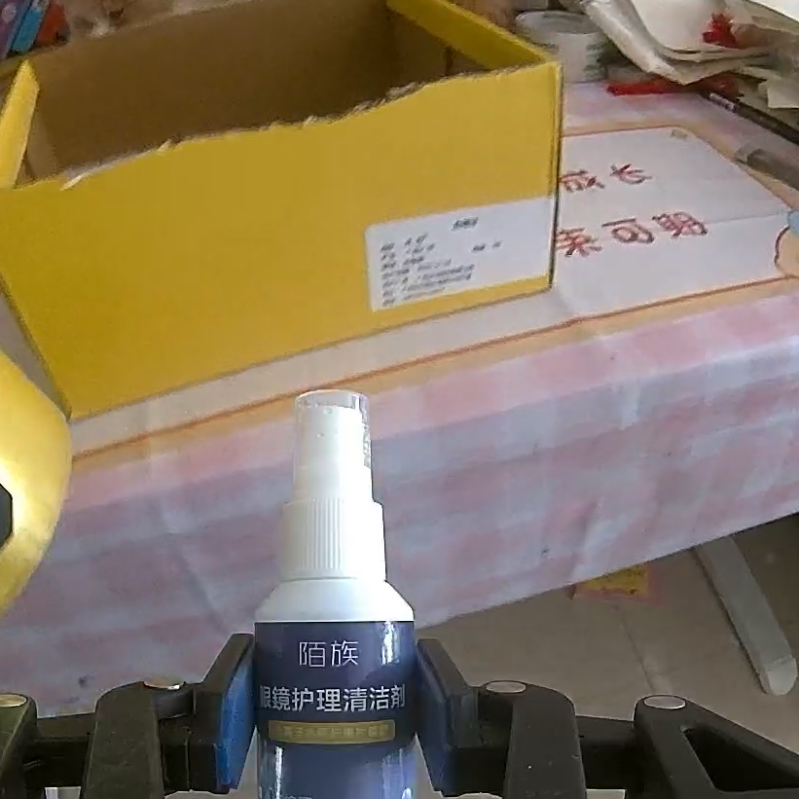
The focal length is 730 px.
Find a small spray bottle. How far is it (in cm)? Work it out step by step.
Location: (336, 669)
Opposite edges: (254, 624), (414, 623)
Apparent size = √((414 − 254)² + (624 − 623)²) = 160 px
True size ≈ 2.7 cm
Depth = focal length × true size / apparent size = 730 × 2.7 / 160 = 12.3 cm
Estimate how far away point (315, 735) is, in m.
0.114
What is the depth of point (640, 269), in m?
0.344
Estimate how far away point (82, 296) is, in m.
0.274
